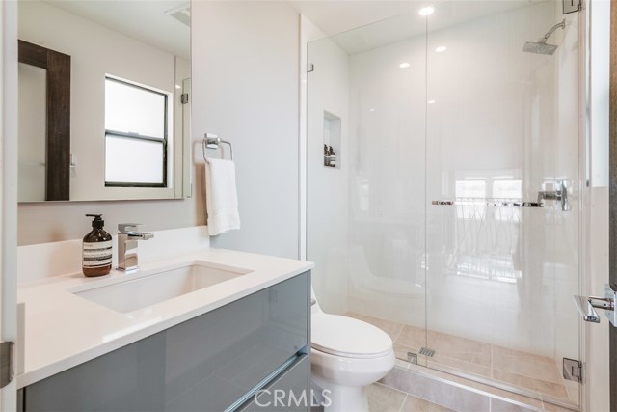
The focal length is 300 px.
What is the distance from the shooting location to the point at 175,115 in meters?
1.26

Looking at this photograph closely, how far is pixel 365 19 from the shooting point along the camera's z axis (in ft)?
7.03

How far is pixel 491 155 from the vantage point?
6.75ft

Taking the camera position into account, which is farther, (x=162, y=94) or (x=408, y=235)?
(x=408, y=235)

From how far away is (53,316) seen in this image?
0.64 m

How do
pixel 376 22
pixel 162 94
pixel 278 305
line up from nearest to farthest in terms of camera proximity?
1. pixel 278 305
2. pixel 162 94
3. pixel 376 22

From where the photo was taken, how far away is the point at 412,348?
79.4 inches

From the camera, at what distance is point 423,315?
7.38ft

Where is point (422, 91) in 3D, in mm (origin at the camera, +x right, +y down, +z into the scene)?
(851, -854, 2232)

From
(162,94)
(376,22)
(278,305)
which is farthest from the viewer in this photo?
(376,22)

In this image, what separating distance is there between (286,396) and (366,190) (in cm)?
174

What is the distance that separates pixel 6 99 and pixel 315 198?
6.47 ft

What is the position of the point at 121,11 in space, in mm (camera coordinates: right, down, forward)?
(-681, -711, 1095)

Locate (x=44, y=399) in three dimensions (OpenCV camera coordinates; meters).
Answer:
(-0.41, 0.30, 0.47)

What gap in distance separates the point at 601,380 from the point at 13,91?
1.95 metres

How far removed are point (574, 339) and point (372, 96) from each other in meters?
1.99

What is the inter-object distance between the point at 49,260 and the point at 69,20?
2.49 ft

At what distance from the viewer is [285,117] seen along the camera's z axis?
1955 millimetres

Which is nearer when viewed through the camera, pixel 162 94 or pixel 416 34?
pixel 162 94

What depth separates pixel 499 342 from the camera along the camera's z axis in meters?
2.04

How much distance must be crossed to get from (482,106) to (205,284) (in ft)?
6.85

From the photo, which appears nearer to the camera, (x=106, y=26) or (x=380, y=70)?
(x=106, y=26)

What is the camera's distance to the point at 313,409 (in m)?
1.58
